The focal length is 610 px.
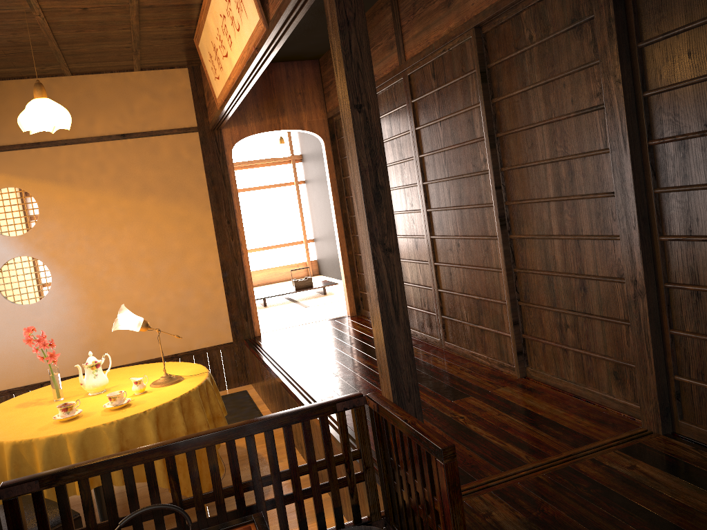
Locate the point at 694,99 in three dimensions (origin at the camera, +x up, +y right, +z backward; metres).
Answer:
(0.54, 1.24, -2.23)

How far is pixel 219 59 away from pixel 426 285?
7.15 feet

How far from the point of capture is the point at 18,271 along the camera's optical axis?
7.92 m

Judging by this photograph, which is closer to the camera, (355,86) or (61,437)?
(355,86)

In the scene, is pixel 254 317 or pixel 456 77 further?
pixel 254 317

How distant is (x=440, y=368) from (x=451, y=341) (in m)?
0.40

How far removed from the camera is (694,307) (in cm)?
237

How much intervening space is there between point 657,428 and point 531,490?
27.7 inches

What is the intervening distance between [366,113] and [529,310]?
1.83 meters

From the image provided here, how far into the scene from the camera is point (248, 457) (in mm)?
1957

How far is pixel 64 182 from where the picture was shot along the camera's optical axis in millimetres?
5334

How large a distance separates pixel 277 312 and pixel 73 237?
2517mm

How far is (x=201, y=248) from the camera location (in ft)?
18.8

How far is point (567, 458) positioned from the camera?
8.07 feet

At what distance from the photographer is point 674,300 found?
2.46 meters

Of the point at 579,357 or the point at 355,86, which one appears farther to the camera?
the point at 579,357

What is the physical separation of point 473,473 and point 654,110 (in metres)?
1.61

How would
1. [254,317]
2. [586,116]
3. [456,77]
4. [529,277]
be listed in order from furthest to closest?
[254,317]
[456,77]
[529,277]
[586,116]

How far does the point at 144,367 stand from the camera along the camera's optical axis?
4111 mm

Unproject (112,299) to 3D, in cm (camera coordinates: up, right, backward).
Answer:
(-47, -216, -548)

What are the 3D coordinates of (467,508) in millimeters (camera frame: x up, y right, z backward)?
(-936, 410, -2194)

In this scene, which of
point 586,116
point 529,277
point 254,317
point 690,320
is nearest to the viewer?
point 690,320

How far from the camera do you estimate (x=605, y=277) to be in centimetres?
280
